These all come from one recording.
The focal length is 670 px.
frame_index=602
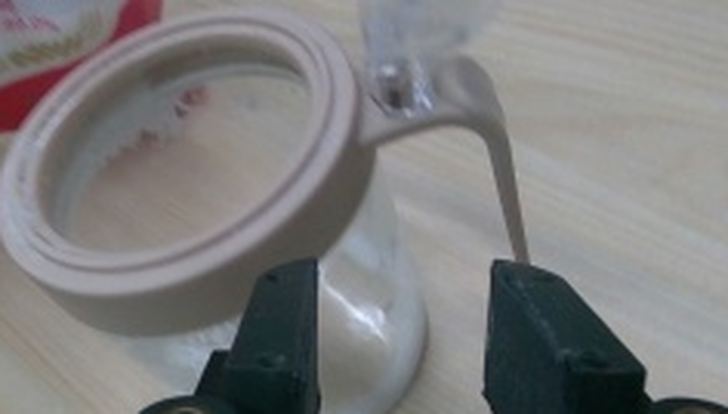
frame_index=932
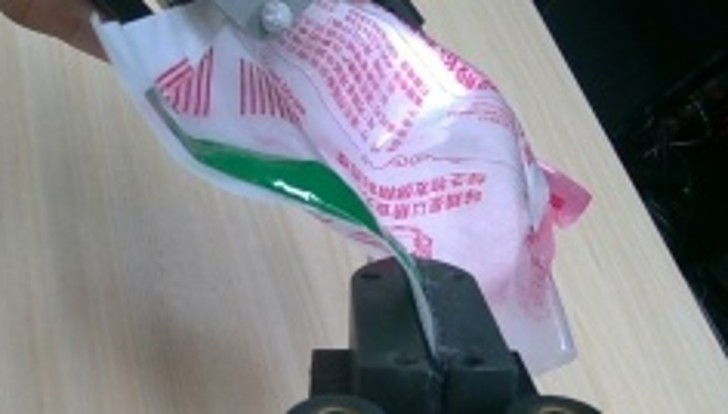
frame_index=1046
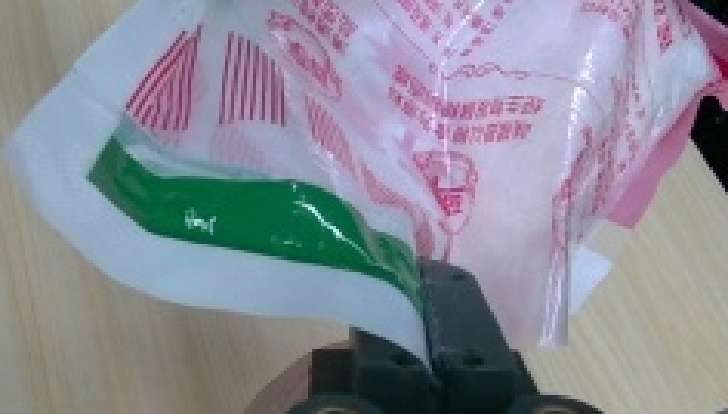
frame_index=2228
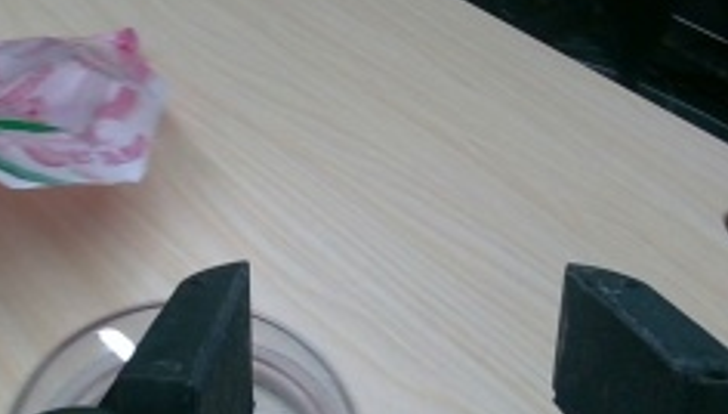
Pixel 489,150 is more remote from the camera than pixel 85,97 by 13.3 cm.
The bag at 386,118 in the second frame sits 15.6 cm from the camera.
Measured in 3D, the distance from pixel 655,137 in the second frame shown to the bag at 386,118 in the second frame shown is 193.9 cm.
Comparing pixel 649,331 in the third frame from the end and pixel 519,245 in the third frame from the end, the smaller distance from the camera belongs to pixel 519,245 in the third frame from the end.
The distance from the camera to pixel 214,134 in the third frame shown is 11.1 cm.
